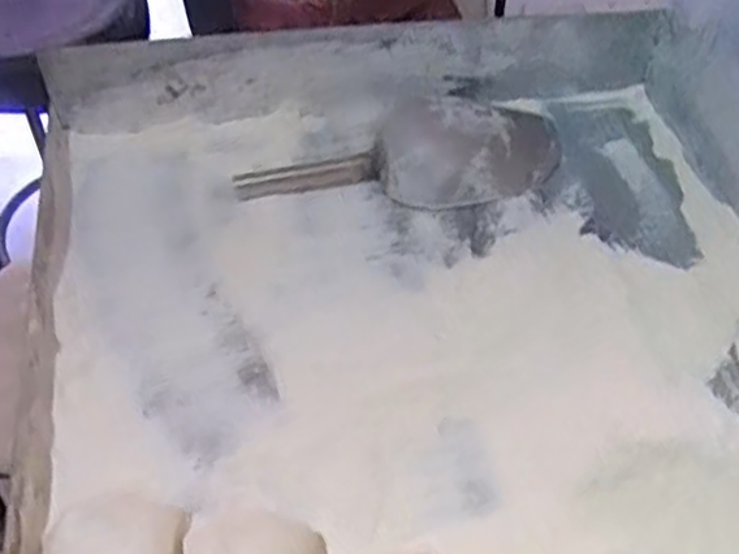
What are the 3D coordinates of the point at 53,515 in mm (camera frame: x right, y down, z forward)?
(-213, 161, 585)

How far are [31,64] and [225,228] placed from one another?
46.9cm

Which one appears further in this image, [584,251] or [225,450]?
[584,251]

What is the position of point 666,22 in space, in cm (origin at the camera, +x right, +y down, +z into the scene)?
(30.8, -26.4, 86.2)

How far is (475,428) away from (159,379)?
0.819ft

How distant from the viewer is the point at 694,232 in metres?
0.790

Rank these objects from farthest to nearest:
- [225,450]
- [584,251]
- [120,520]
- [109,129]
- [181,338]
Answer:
1. [109,129]
2. [584,251]
3. [181,338]
4. [225,450]
5. [120,520]

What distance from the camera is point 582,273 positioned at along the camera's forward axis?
0.749 m

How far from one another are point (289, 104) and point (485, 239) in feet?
0.827

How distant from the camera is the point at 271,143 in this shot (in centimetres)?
90.1

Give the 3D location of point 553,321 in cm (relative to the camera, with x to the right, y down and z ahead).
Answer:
(15.5, 3.8, 70.4)

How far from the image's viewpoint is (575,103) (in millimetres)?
920

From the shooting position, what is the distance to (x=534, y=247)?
30.38 inches

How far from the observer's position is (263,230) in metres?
0.782

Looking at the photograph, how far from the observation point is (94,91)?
2.707 feet

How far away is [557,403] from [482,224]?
8.46 inches

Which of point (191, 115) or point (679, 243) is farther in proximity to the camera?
point (191, 115)

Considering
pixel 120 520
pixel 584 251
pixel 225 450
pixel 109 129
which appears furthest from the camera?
pixel 109 129

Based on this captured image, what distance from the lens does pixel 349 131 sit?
916 millimetres

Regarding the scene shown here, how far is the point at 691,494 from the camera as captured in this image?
574mm

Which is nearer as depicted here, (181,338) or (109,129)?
(181,338)

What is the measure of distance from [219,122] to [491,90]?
28.9 centimetres

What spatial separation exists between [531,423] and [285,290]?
9.45 inches
